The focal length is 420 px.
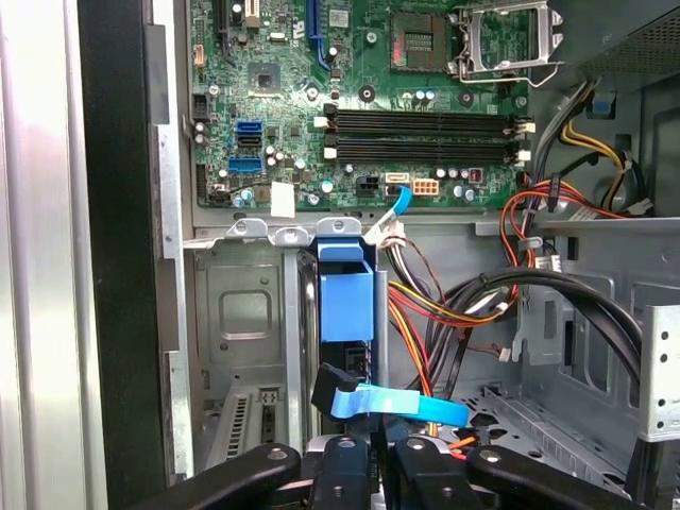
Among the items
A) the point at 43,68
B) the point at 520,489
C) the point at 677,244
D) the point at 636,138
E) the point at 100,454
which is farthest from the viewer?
the point at 636,138

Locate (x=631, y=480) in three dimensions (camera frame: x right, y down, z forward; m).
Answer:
(0.148, 0.112, 0.211)

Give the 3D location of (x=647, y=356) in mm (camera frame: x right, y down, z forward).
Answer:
(137, 43, 185)

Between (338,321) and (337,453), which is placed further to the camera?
(338,321)

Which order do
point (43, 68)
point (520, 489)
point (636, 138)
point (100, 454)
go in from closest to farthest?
1. point (520, 489)
2. point (43, 68)
3. point (100, 454)
4. point (636, 138)

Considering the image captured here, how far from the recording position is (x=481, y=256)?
13.30 inches

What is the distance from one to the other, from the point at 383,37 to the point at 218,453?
29.3 centimetres

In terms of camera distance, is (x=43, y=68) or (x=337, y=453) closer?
(x=337, y=453)

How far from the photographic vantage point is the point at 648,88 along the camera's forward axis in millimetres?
341

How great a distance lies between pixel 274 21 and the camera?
291 mm

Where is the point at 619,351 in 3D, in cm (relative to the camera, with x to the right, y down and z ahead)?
(14.8, 4.8, 21.9)

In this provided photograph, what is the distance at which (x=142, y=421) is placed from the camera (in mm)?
140

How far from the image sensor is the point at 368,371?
0.176 meters

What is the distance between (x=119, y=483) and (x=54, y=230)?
8.74 inches

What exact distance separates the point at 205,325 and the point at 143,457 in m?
0.173

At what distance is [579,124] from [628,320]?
0.636 feet

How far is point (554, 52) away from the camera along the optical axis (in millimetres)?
296

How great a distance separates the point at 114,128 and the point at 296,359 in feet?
0.344

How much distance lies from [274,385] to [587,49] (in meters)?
0.319

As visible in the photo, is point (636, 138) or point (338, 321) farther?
point (636, 138)

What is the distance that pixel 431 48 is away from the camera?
0.308 m

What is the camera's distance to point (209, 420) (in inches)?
11.75

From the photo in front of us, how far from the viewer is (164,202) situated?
143 mm
